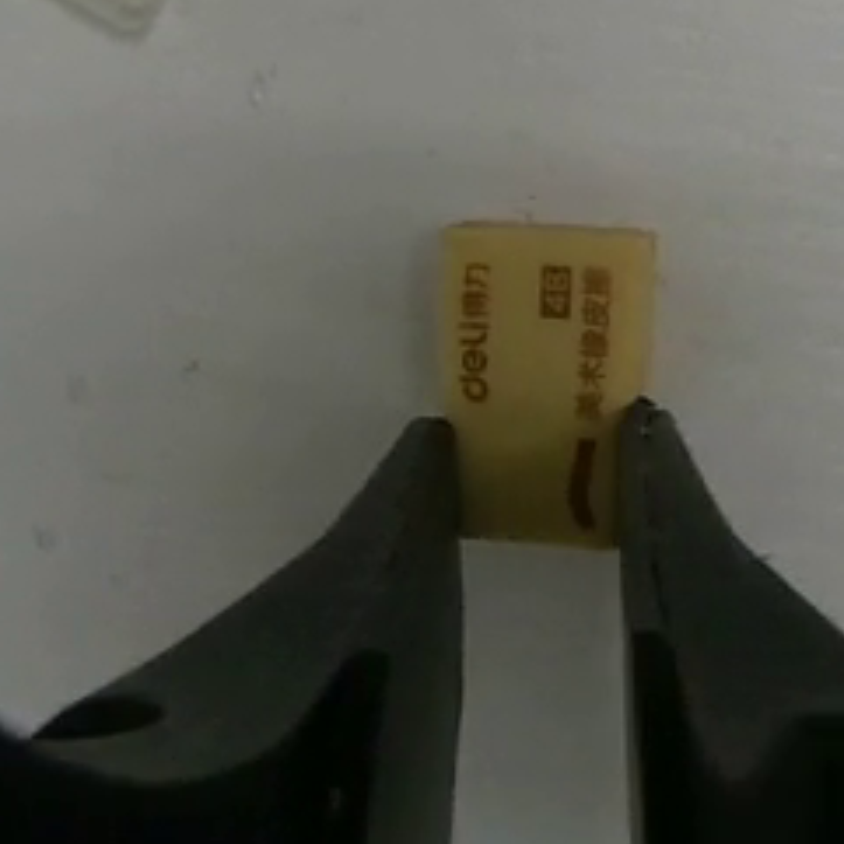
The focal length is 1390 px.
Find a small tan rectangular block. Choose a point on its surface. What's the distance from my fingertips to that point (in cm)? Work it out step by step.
Where the fingertips would meet: pixel (550, 445), depth ≈ 14.9 cm
Small tan rectangular block: pixel (548, 306), depth ≈ 14.6 cm
Ahead = object depth − fingertip depth = 14.6 − 14.9 = -0.3 cm
Right of the fingertips ≈ 0.0 cm
Down from the fingertips ≈ -1.5 cm
Distance = √(ahead² + right² + down²) = √((-0.3)² + 0.0² + (-1.5)²) = 1.5 cm
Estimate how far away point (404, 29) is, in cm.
15.3
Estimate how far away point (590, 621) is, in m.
0.160
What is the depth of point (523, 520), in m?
0.150
